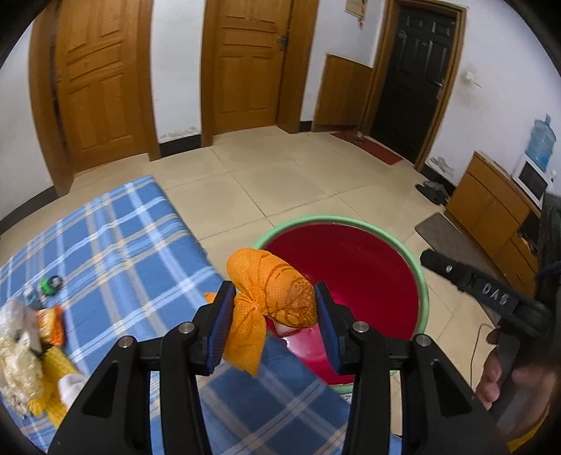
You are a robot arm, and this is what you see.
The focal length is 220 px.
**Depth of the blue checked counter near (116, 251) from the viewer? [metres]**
0.210

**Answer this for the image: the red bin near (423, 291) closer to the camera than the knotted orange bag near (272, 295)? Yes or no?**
no

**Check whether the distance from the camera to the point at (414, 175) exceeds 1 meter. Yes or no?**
yes

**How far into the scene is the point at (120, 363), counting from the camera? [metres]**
0.049

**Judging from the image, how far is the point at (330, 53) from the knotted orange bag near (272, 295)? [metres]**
2.279

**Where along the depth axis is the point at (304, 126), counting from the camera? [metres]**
2.035

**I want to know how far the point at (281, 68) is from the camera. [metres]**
1.683

